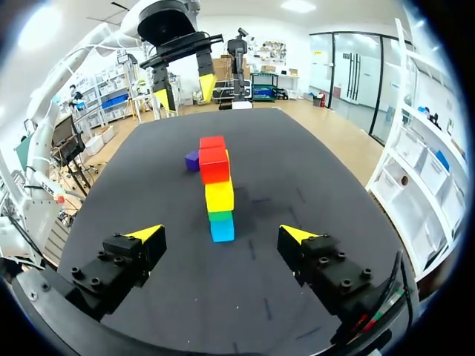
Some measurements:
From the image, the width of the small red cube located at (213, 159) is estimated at 3.1 cm.
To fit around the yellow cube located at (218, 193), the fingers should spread 3.0 cm.
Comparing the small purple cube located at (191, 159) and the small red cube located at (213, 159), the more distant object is the small purple cube.
